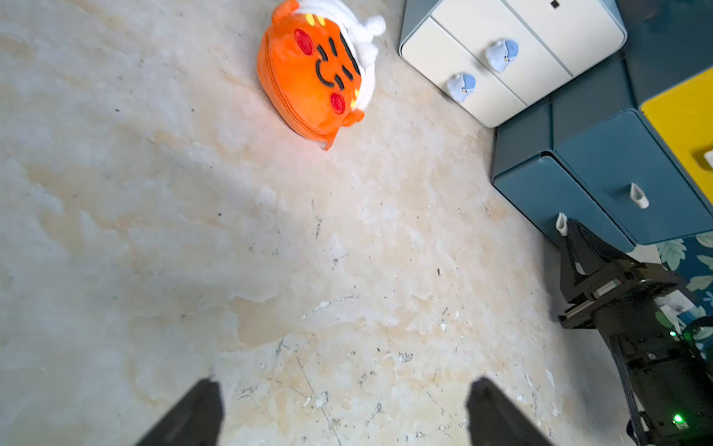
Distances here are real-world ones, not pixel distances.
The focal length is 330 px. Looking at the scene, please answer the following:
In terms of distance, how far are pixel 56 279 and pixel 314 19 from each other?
0.214 m

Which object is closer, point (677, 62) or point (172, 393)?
point (172, 393)

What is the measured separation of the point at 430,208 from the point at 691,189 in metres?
0.272

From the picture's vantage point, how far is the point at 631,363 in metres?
0.314

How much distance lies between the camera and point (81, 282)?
0.544 ft

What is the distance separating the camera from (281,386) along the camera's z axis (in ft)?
0.673

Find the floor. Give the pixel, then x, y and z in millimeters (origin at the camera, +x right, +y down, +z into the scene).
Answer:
(200, 186), at (-102, -23, 213)

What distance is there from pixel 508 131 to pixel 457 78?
10.2 centimetres

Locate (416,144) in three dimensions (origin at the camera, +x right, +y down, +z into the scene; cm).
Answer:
(6.4, -8.0, 35.6)

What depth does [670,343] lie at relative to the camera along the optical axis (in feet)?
0.978

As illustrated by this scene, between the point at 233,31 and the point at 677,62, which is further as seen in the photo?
the point at 677,62

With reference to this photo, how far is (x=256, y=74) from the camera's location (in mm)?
264

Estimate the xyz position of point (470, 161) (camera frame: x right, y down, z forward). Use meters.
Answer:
(0.140, -0.072, 0.405)

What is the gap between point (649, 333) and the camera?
309 mm

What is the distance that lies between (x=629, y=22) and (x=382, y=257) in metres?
0.371

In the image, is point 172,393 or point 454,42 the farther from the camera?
point 454,42

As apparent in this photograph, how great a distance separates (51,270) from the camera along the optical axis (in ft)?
0.528

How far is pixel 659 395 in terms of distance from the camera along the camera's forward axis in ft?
0.950
